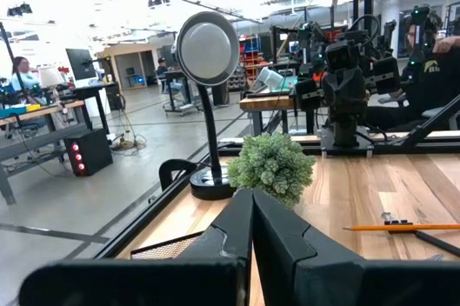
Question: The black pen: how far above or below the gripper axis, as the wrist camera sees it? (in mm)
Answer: 182 mm down

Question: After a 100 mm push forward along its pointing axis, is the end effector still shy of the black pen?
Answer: yes

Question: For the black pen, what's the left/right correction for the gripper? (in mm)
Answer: 256 mm to the right

